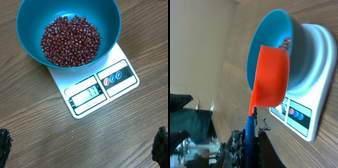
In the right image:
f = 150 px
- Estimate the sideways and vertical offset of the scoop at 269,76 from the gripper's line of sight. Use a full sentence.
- To face the scoop at 269,76 head-on, the hand should translate 1.3 centimetres right and 2.1 centimetres up.
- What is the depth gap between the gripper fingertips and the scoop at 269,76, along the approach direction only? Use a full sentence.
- To be level with the scoop at 269,76, the gripper must still advance 5.1 centimetres.
